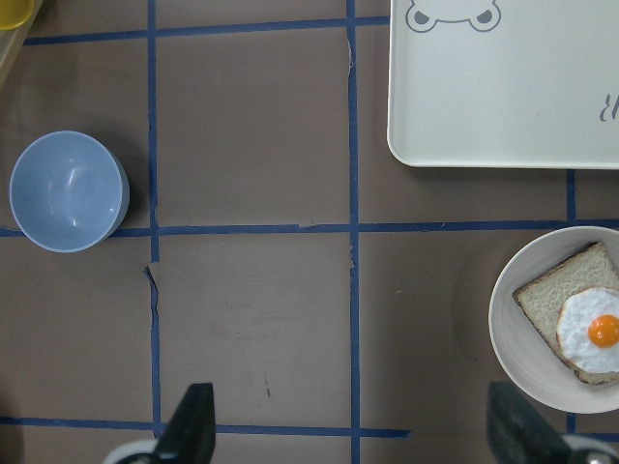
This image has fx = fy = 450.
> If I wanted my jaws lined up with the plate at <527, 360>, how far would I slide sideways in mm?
right: 226
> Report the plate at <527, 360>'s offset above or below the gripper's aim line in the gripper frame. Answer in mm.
down: 122
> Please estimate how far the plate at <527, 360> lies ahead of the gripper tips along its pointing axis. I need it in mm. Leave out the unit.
331
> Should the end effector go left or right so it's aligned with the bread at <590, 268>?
right
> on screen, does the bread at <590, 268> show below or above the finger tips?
above
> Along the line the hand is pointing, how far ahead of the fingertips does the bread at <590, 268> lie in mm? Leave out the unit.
322
